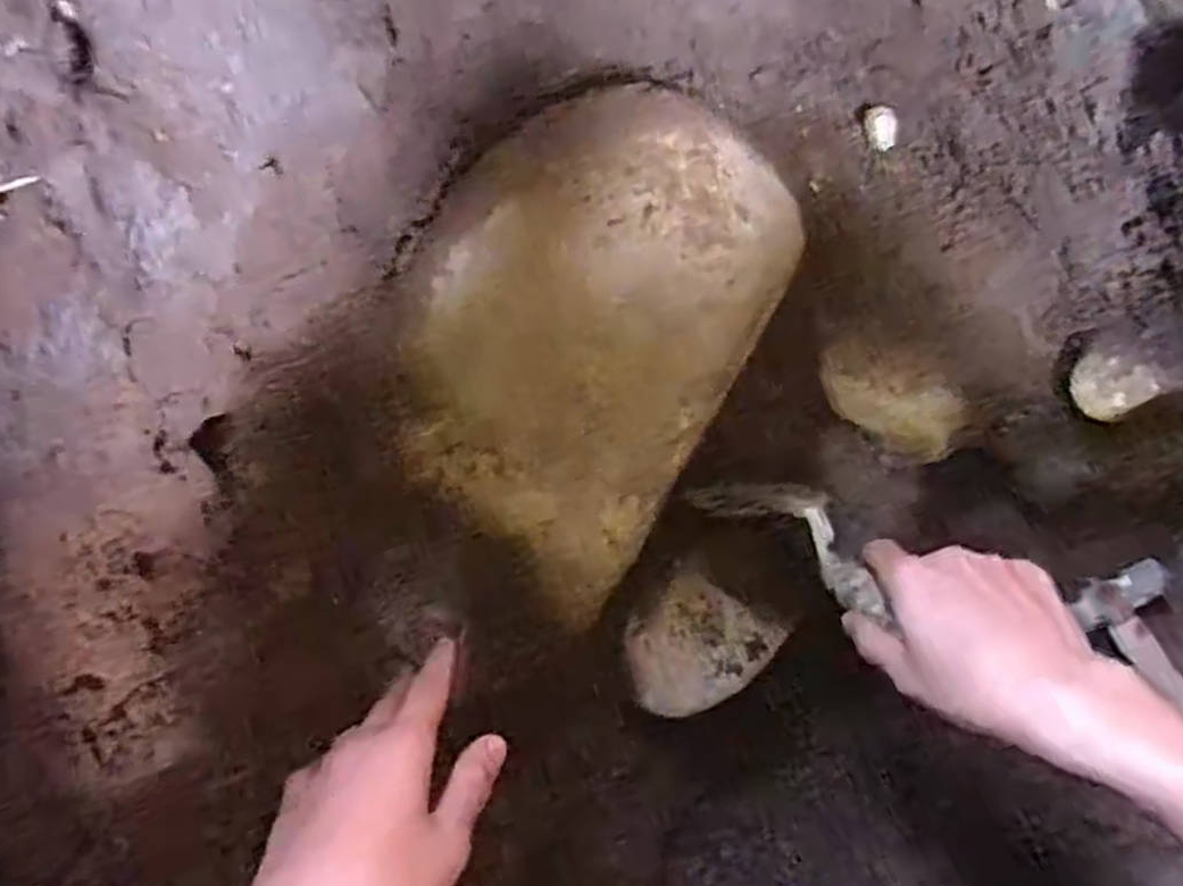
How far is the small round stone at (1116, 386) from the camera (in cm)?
56.8
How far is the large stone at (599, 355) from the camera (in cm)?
59.8
